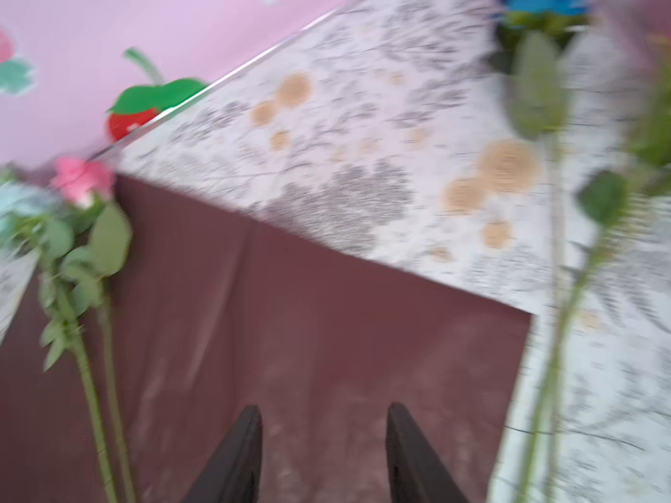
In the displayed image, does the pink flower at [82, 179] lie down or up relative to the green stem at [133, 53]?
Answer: down
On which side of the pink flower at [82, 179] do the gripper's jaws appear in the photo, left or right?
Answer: right
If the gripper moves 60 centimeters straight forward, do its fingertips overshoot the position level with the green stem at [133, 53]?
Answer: yep
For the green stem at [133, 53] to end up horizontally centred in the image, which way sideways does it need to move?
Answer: right
